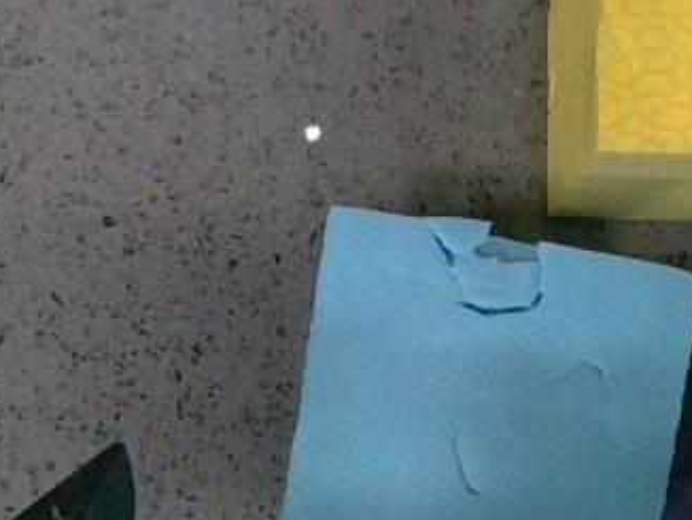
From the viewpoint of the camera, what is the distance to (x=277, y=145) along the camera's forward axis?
19.4 centimetres

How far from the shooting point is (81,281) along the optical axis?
0.195 meters

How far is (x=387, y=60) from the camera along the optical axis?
19.3 centimetres

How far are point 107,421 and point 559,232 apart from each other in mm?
109

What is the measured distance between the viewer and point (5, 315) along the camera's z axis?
7.71 inches

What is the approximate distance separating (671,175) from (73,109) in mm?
134

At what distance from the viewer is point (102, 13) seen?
202mm

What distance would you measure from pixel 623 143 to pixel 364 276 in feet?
0.147

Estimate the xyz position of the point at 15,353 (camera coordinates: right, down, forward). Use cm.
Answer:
(-7.4, 2.1, 19.5)

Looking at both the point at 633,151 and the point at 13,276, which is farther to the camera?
the point at 13,276

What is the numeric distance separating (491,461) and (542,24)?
106 millimetres

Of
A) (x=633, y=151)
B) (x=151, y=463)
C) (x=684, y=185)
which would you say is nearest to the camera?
(x=633, y=151)

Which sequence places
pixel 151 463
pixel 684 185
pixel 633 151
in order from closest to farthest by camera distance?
pixel 633 151 → pixel 684 185 → pixel 151 463

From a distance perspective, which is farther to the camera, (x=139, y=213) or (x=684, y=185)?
(x=139, y=213)

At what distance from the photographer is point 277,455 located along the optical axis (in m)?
0.187

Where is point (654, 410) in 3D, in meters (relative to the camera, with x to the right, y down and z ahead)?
(0.048, 0.023, 0.127)

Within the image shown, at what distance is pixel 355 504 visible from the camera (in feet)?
0.430

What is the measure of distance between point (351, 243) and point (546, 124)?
0.073 metres

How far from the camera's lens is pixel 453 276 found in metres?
0.133

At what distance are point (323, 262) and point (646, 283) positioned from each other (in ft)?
0.167

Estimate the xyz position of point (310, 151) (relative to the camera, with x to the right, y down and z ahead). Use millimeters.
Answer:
(-8, -24, 193)

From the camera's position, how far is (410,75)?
0.630 feet
